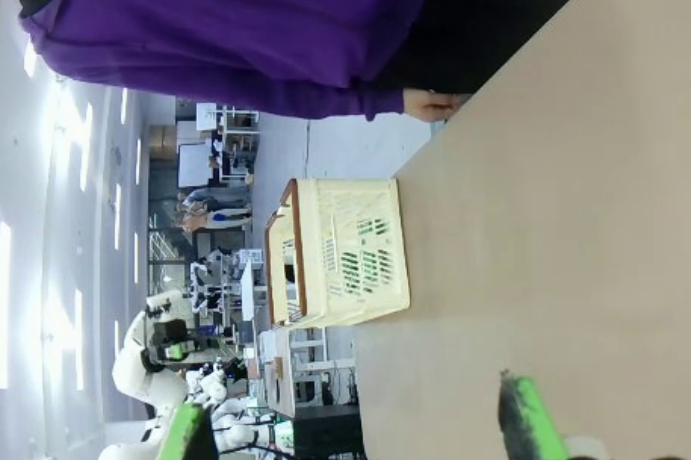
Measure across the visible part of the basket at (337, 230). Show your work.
Real size ≈ 23.1 cm
Opposite edges: (333, 180), (339, 324)
Size in pixels = √((339 − 333)² + (324 − 180)²) = 144 px
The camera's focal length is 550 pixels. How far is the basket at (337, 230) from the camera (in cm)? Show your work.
Distance from the camera = focal length × real size / size in pixels = 550 × 23.1 / 144 = 88.2 cm
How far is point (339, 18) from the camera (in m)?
0.612
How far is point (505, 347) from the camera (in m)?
0.657
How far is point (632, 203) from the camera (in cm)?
43.8
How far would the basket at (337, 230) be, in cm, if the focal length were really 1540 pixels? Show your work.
Distance from the camera = focal length × real size / size in pixels = 1540 × 23.1 / 144 = 247.0 cm
